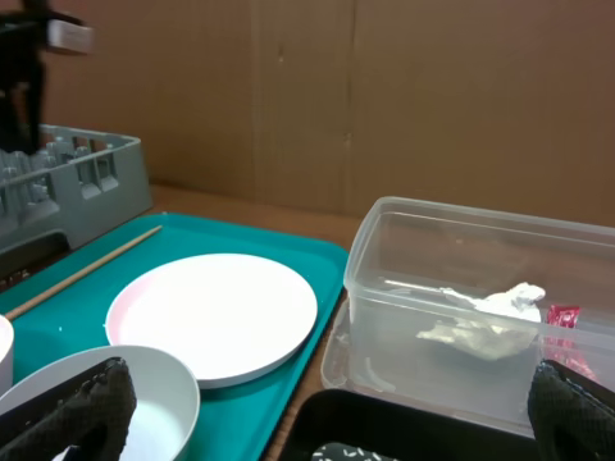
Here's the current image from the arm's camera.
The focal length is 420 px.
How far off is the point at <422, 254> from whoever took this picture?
The camera is separated from the point at <422, 254> by 0.445 meters.

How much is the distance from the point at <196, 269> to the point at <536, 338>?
Measured point to point, the point at <196, 269> and the point at <536, 338> are 0.331 meters apart.

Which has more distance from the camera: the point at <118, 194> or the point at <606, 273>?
Depth comparison of the point at <606, 273> and the point at <118, 194>: the farther is the point at <118, 194>.

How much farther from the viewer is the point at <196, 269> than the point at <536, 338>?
With the point at <536, 338> set to zero depth, the point at <196, 269> sits at 0.201 meters.

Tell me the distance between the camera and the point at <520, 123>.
The range from the camera to the point at <520, 123> is 0.515 meters.

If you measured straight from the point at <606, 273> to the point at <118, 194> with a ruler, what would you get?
The straight-line distance between the point at <606, 273> and the point at <118, 194> is 0.593 meters.

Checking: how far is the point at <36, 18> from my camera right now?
Along the camera's viewing axis, the point at <36, 18> is 0.359 meters out.

